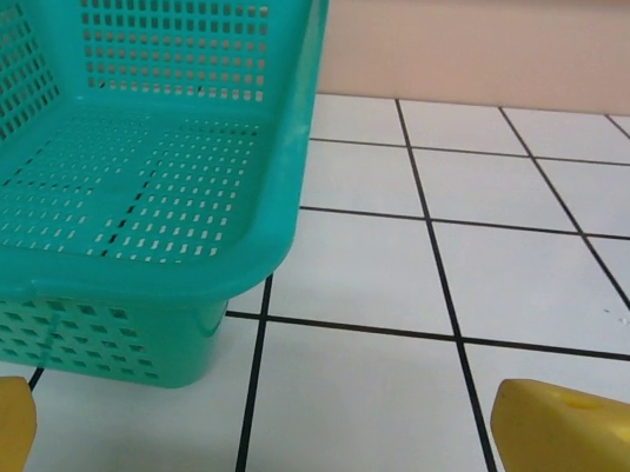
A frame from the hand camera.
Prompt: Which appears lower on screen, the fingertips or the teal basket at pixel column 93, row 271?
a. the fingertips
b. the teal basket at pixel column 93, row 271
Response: a

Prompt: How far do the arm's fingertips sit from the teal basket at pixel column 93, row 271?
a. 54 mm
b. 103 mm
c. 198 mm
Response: a

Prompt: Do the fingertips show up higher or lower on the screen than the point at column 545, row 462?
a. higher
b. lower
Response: a

